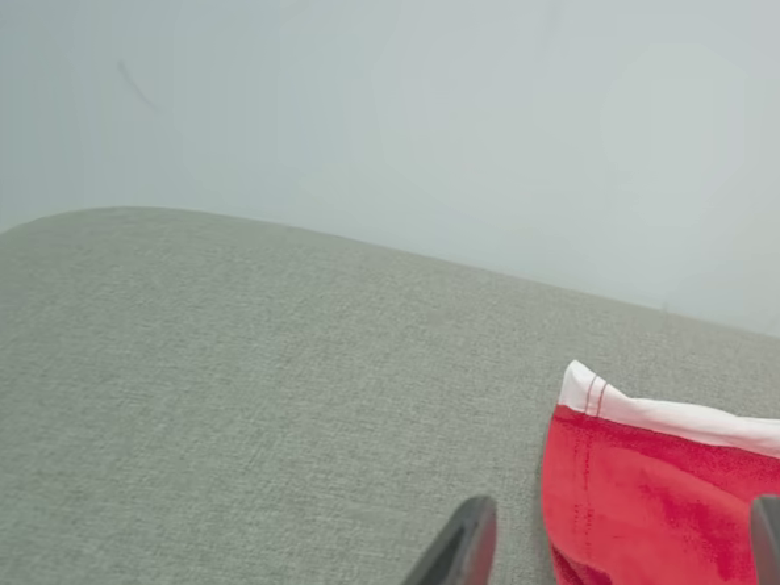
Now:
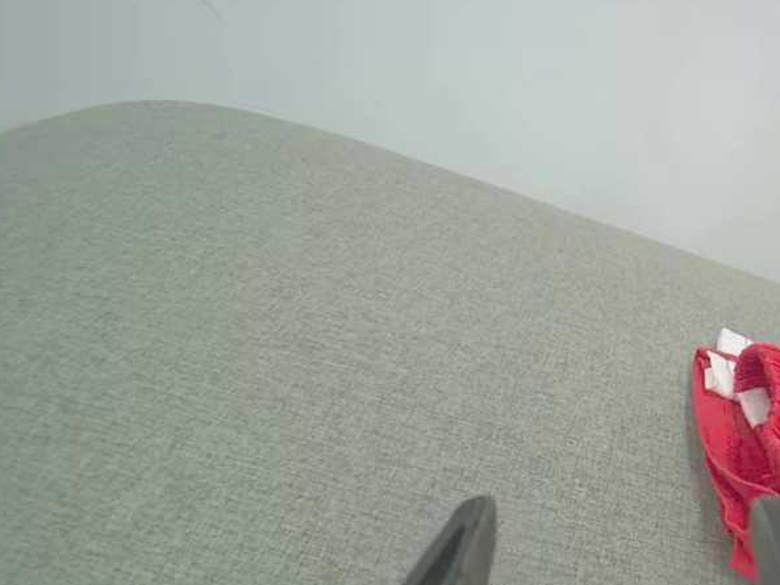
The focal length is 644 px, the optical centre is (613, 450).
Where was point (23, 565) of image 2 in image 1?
out of view
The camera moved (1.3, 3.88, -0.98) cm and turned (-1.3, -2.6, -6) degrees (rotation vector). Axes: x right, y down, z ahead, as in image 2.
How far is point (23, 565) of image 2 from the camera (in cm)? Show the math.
Match in image 1: out of view, so can't triangulate
Depth ~ 15.2 cm
